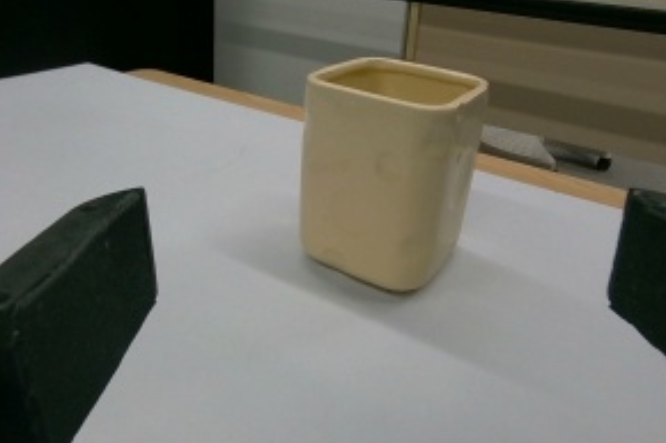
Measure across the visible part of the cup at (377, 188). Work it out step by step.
Physical size ≈ 13.0 cm
Endpoints: (360, 278), (403, 62)
Size in pixels = √((403 - 360)² + (278 - 62)²) = 220 px
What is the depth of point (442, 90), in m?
0.291
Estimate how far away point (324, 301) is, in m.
0.261
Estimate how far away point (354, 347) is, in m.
0.232
